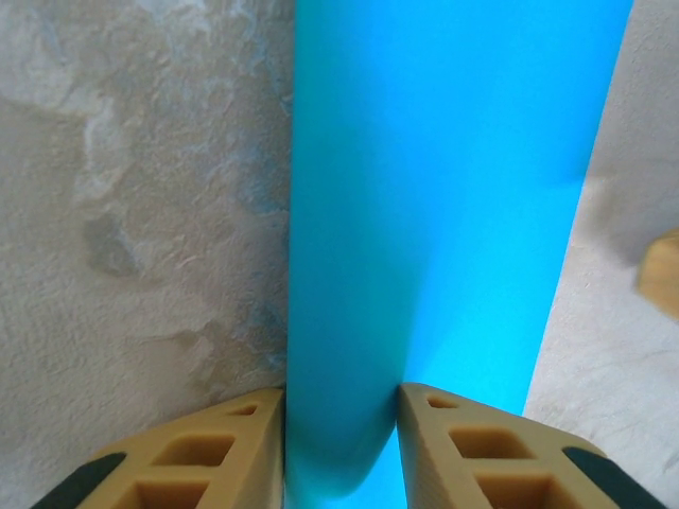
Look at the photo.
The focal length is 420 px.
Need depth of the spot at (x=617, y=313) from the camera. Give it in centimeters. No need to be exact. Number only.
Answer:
16
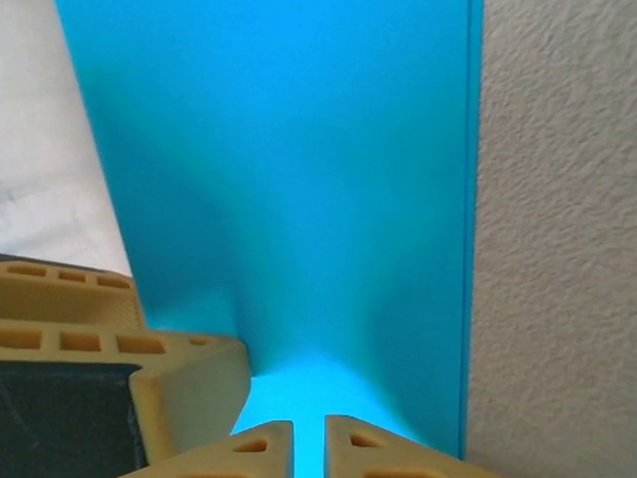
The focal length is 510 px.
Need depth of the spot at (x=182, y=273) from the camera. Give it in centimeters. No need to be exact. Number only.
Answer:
12
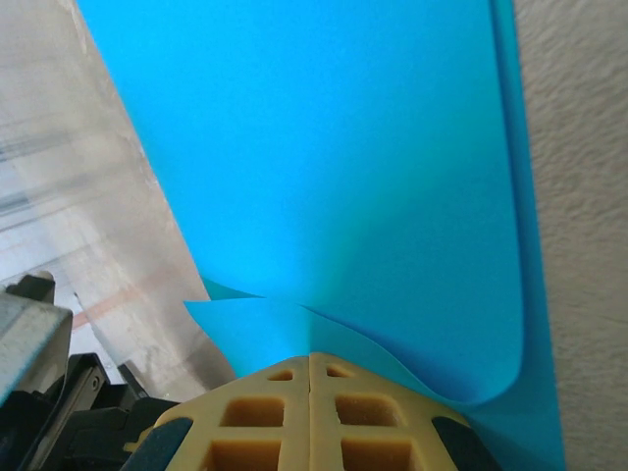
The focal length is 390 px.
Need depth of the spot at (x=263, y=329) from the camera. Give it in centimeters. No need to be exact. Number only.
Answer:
10
